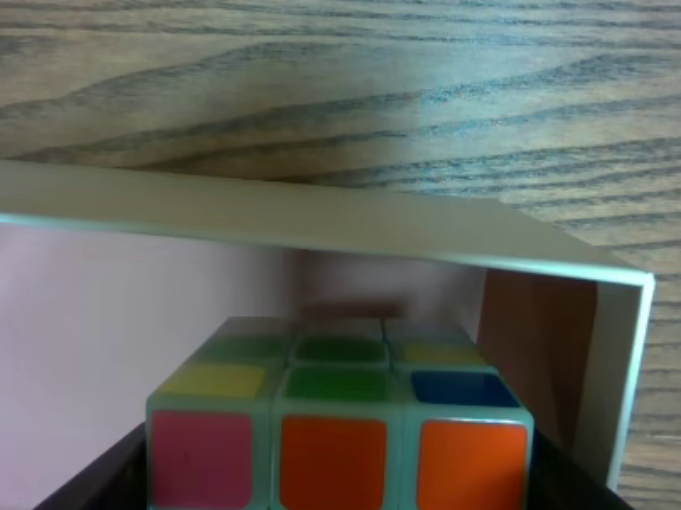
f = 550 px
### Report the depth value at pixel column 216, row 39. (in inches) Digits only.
6.3

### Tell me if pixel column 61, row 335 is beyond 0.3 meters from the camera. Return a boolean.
false

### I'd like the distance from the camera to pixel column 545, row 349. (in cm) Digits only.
11.3

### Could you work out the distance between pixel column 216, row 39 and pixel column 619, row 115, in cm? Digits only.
12.1

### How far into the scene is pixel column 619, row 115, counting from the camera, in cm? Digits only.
16.1

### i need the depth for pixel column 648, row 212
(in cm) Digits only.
16.6

